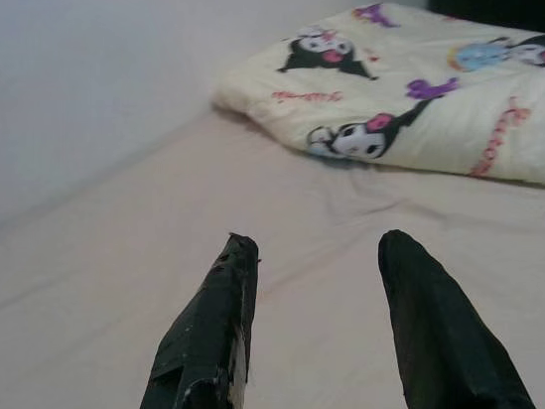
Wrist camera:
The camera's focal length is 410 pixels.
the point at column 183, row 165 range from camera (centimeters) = 83.0
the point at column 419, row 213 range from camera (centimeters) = 62.1
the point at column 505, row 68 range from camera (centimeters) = 82.9
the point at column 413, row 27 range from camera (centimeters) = 103.7
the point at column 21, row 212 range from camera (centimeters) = 79.0
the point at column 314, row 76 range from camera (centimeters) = 88.0
